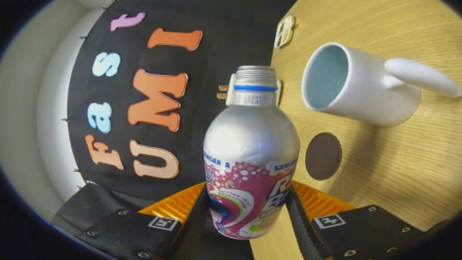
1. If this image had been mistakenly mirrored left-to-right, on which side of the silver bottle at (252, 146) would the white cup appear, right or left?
left
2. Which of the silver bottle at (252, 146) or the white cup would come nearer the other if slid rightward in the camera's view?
the silver bottle
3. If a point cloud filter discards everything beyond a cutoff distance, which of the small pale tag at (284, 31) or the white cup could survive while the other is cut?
the white cup
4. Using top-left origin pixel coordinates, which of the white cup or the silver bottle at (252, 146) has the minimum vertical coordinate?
the white cup
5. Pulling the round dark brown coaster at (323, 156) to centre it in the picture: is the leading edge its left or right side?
left
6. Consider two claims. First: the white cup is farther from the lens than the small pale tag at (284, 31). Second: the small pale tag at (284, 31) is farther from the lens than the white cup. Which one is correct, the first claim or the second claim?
the second claim
